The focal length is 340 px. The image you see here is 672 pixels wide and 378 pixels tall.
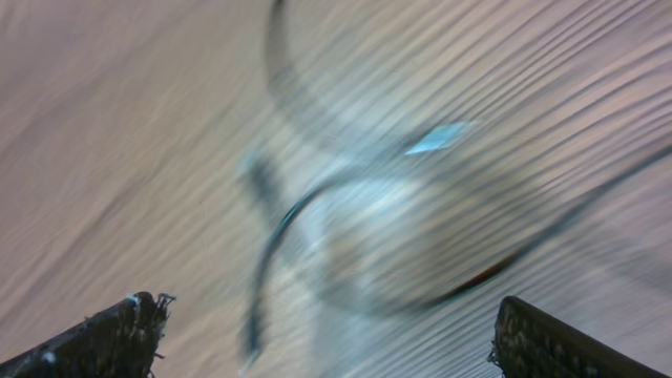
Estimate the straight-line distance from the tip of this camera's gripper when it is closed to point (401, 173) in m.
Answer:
0.138

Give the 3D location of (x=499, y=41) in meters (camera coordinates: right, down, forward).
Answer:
(0.103, -0.090, 0.208)

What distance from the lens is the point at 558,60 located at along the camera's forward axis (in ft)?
0.660

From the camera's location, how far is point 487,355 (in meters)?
0.204

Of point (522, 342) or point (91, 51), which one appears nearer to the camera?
point (522, 342)

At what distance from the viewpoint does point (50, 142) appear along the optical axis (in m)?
0.278

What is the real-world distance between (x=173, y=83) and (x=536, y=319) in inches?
10.51

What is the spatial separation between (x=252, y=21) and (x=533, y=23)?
0.185 meters

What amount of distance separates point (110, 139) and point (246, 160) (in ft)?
0.386

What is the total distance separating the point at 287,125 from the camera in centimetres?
23.5

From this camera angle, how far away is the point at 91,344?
0.067 meters

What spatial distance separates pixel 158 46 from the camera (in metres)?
0.260

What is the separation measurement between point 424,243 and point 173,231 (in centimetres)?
17.9

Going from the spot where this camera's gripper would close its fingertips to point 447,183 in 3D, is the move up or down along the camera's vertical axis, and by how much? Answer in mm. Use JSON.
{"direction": "up", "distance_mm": 38}

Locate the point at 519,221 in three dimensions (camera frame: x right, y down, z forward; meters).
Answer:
(0.111, 0.020, 0.203)

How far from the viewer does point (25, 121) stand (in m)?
0.285

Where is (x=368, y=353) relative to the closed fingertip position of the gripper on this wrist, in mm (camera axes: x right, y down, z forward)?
(23, 72, 124)

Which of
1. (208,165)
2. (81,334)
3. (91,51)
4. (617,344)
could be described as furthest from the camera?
(91,51)

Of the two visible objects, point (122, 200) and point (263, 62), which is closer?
point (263, 62)

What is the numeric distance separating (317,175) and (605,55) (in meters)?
0.185

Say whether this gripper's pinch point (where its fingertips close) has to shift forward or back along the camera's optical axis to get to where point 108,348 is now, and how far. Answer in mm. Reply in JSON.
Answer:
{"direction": "back", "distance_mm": 22}

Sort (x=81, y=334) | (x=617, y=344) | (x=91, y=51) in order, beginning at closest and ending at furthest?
1. (x=81, y=334)
2. (x=617, y=344)
3. (x=91, y=51)

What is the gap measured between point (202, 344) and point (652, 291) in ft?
0.925

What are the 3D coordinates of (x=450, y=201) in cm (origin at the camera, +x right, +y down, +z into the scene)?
(7.3, 0.8, 21.1)

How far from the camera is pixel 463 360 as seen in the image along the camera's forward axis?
207 mm

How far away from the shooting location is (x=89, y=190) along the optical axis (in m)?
0.268

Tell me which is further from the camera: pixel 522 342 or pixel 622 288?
pixel 622 288
